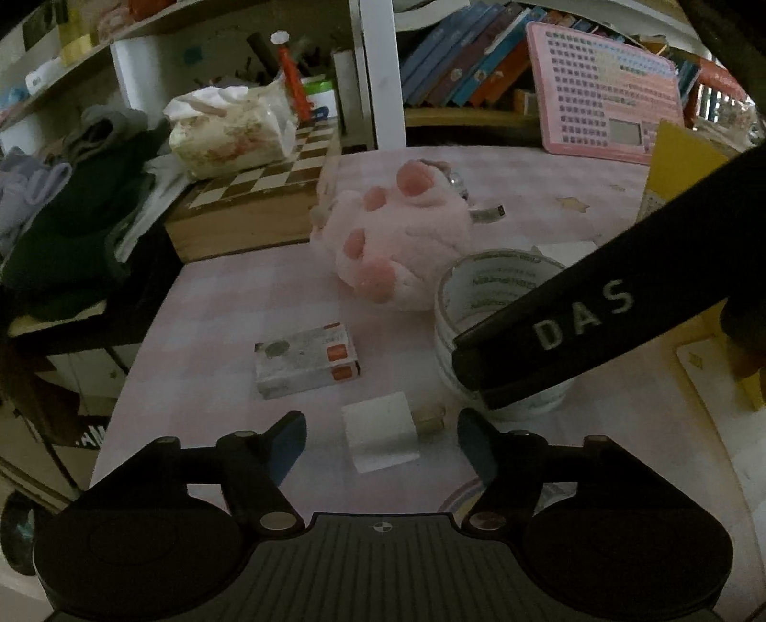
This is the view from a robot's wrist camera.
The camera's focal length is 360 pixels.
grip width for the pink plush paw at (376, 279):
0.020 metres
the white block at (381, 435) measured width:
0.028 metres
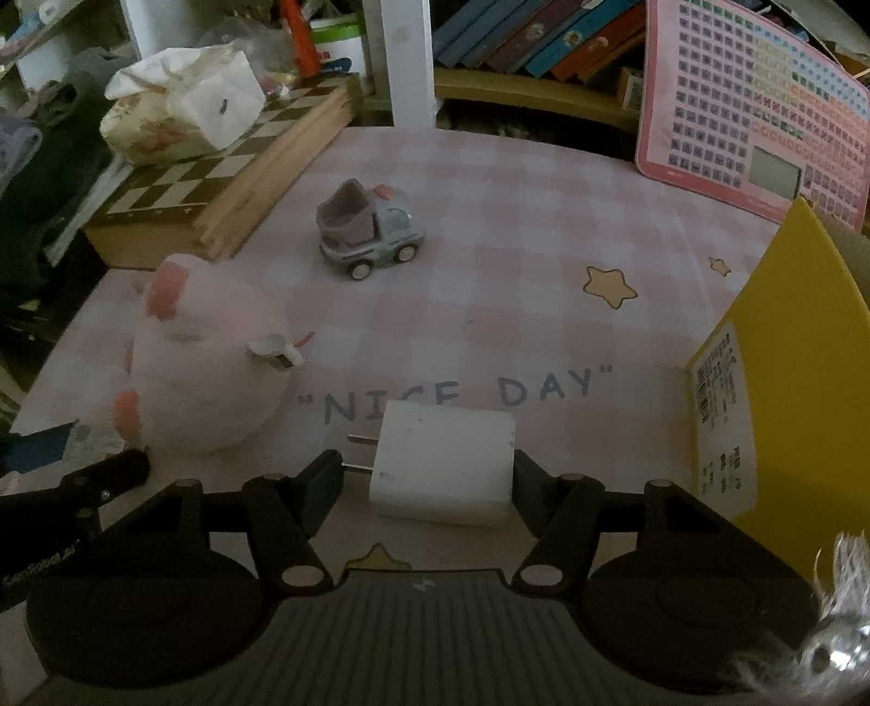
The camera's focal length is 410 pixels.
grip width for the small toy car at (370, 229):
0.055 metres
